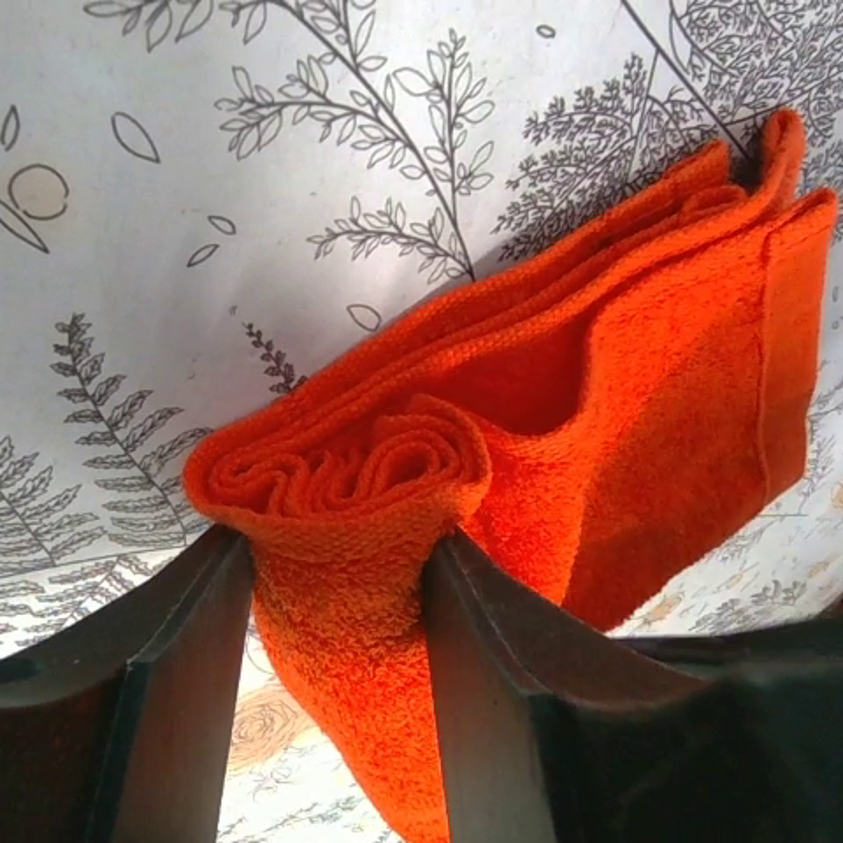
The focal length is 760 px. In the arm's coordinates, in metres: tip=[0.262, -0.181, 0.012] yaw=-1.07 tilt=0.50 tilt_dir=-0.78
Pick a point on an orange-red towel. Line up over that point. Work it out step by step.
Orange-red towel: at (569, 411)
Going straight down, the gripper lands at: (334, 528)
Gap right in the picture ≈ 0.048 m
Gap up in the picture ≈ 0.017 m
Picture right, in the arm's axes = (cos(yaw), sin(yaw)) = (cos(-1.07), sin(-1.07)) = (0.480, -0.877)
Picture up, in the arm's axes = (-sin(yaw), cos(yaw)) = (0.877, 0.480)
Move = gap right × picture right + gap up × picture up = 0.048 × (0.480, -0.877) + 0.017 × (0.877, 0.480) = (0.038, -0.034) m
Target = tip + move = (0.262, -0.181) + (0.038, -0.034) = (0.300, -0.215) m
Distance to move = √(0.038² + (-0.034)²) = 0.051 m
Lined up before the move (within 0.02 m)? 0.051 ≥ 0.02, so no
